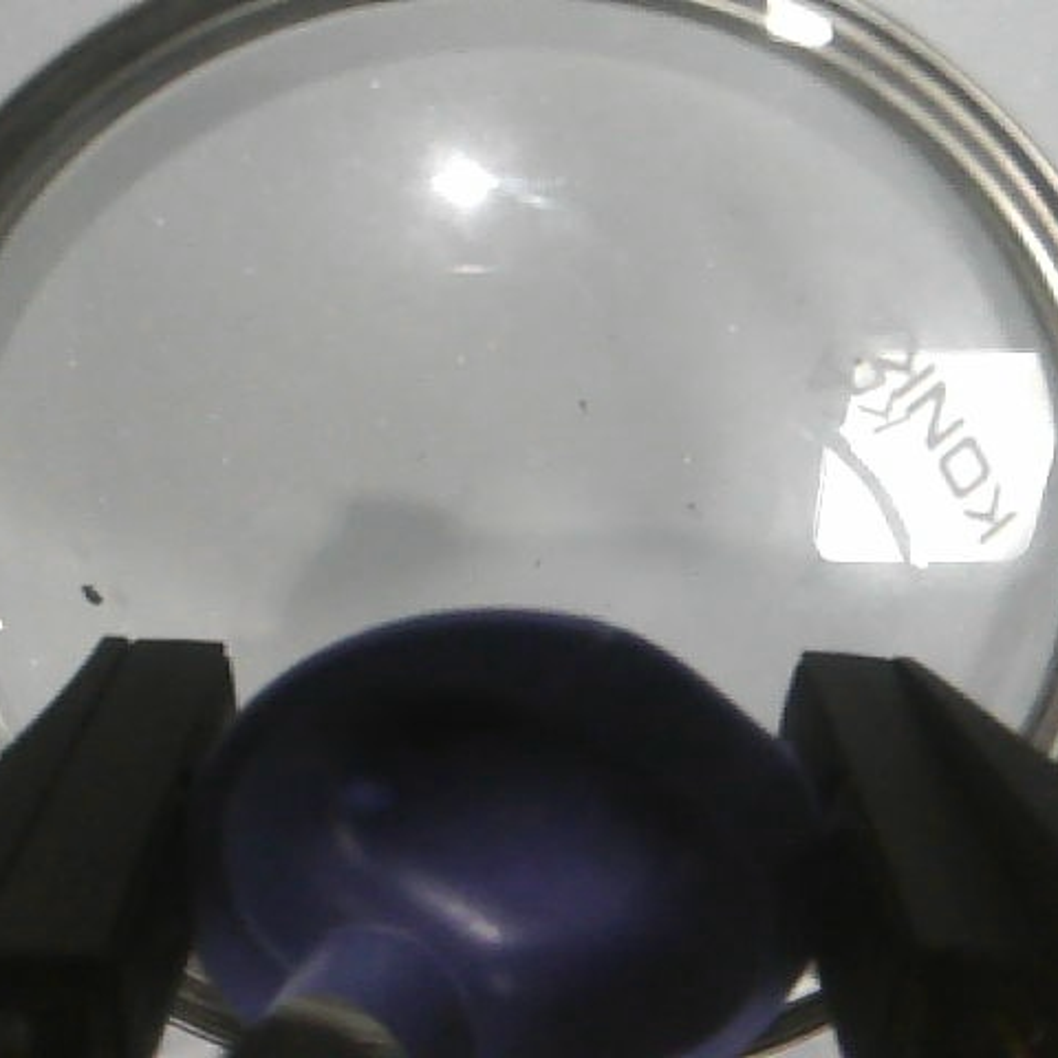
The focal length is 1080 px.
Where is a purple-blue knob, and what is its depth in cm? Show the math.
Pixel: (505, 840)
Endpoints: (201, 834), (810, 834)
Size in the image = 810 − 201 = 609 px
Actual size ≈ 5.2 cm
Depth = focal length × actual size / size in the image = 1080 × 5.2 / 609 = 9.2 cm
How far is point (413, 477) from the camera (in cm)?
15.1
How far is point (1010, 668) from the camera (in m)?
0.162
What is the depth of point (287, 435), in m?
0.149
